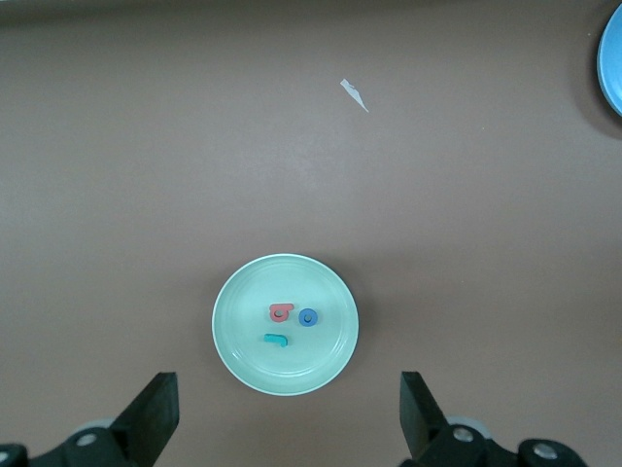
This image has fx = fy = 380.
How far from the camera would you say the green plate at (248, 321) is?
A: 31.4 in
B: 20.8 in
B: 20.8 in
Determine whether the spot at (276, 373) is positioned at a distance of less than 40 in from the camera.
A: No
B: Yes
B: Yes
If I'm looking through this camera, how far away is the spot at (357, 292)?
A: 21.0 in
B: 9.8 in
A: 21.0 in
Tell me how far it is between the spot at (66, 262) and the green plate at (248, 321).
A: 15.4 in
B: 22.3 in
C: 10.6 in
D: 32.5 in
C: 10.6 in
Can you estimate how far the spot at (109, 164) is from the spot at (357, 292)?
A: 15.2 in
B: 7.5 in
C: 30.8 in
A: 15.2 in
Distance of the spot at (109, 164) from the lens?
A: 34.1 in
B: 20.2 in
B: 20.2 in
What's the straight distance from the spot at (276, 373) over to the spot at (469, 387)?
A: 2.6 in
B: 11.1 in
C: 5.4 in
B: 11.1 in
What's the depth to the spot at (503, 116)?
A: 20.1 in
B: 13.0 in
A: 20.1 in
